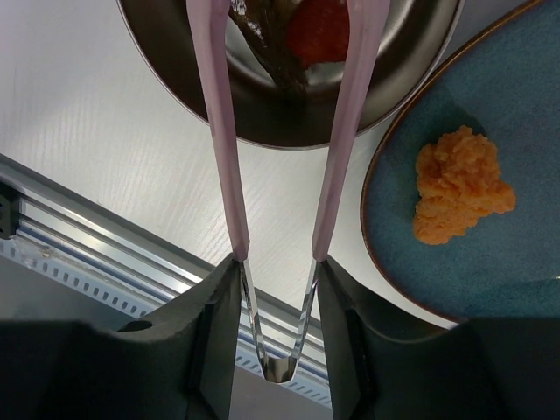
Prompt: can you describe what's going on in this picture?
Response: a gripper with two long pinkish fingers is reaching over a white surface towards a dark round dish with a reddish item and a dark, stick-like item in it. off to the right there's a blue plate with a lumpy orange piece that looks like fried chicken. a metal rail runs diagonally across the lower left.

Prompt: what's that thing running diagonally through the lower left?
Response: a silvery metal rail

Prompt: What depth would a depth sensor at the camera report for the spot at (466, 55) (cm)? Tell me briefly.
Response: The z-distance from the camera to the spot at (466, 55) is 13.0cm.

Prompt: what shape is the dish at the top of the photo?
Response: it looks round, though part of it is cut off by the top edge.

